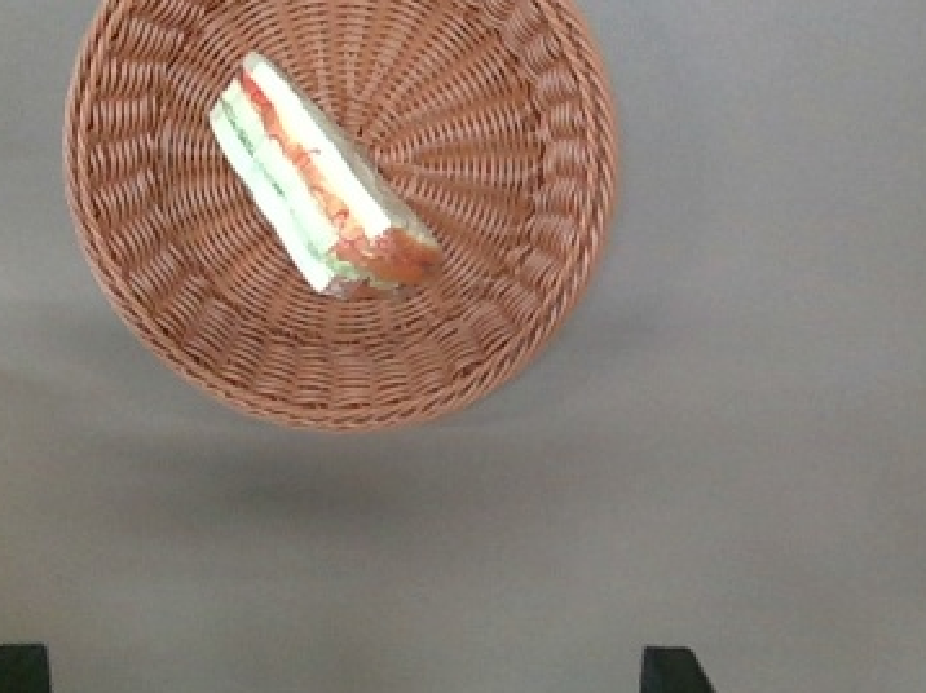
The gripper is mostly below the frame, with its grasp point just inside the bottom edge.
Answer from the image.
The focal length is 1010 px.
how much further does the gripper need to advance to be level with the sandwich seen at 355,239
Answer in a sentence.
The approach depth from the fingertips to the sandwich seen at 355,239 is about 32 cm.
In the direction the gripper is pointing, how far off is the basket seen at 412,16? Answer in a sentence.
Counting only the direction the gripper points, the basket seen at 412,16 is ahead of the jaw tips by 42 cm.
